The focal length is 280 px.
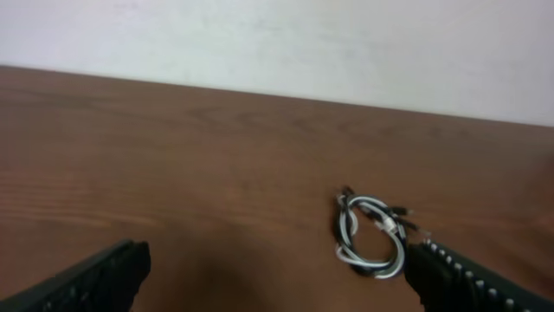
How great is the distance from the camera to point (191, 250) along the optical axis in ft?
1.064

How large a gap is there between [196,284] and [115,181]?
0.608 ft

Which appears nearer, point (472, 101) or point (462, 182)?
point (462, 182)

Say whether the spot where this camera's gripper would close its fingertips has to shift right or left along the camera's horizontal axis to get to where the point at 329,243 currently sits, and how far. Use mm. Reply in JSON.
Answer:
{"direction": "right", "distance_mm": 67}

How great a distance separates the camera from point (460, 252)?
0.396 m

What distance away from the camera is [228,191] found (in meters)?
0.402

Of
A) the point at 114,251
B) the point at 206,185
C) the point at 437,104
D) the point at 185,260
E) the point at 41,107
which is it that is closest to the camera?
the point at 114,251

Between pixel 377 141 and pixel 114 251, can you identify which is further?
pixel 377 141

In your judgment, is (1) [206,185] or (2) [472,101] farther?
(2) [472,101]

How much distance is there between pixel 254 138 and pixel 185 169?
13.8 centimetres

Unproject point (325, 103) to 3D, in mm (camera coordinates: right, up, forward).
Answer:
(106, 122, 649)

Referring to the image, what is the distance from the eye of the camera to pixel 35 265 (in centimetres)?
28.2

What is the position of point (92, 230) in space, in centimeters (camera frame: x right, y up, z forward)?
(-21.5, -8.5, 32.1)

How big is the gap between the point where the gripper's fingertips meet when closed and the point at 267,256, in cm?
25.8

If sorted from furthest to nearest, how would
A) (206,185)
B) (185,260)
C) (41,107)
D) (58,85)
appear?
(58,85)
(41,107)
(206,185)
(185,260)

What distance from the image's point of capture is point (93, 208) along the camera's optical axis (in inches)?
13.42

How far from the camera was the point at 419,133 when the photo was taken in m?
0.631

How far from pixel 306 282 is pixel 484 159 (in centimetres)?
51.1

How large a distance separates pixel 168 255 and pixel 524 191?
0.638m

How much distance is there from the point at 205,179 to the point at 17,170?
0.782 feet

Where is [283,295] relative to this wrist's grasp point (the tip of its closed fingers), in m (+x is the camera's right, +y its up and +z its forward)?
(0.006, -0.118, 0.211)

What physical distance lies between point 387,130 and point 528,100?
0.442m

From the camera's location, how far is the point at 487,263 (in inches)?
15.39

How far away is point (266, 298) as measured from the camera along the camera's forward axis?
0.987ft

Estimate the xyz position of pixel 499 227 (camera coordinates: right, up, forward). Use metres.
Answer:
(0.355, -0.114, 0.449)

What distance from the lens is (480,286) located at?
0.066 meters

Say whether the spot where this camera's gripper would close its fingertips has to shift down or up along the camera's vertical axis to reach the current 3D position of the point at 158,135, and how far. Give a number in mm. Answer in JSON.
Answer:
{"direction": "up", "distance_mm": 68}
